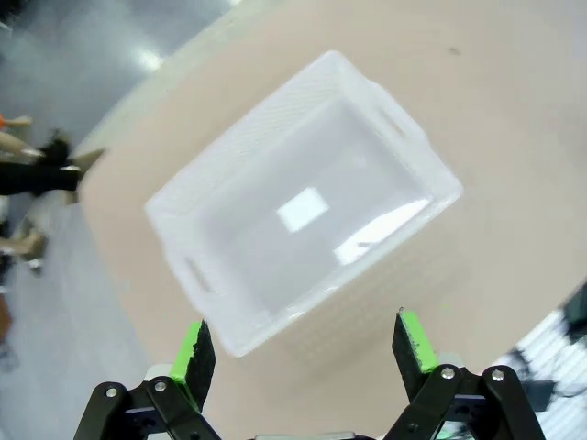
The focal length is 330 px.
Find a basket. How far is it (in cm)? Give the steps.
Position in the image: (276, 100)
Edges: (238, 122), (352, 278)
Size in pixels = sqrt((352 - 238)^2 + (278 - 122)^2) = 193 px
Real size: about 21.4 cm
Distance from the camera = focal length * real size / size in pixels = 330 * 21.4 / 193 = 36.6 cm
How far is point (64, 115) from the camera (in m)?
1.738
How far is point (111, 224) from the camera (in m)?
0.482
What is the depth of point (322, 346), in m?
0.385
